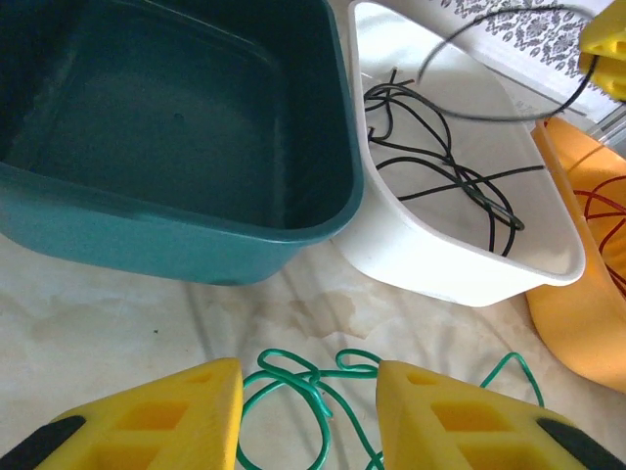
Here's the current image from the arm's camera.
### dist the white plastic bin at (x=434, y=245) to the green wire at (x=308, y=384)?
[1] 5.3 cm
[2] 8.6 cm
[2]

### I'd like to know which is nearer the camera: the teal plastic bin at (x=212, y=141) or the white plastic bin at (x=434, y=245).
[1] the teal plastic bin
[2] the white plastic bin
[2]

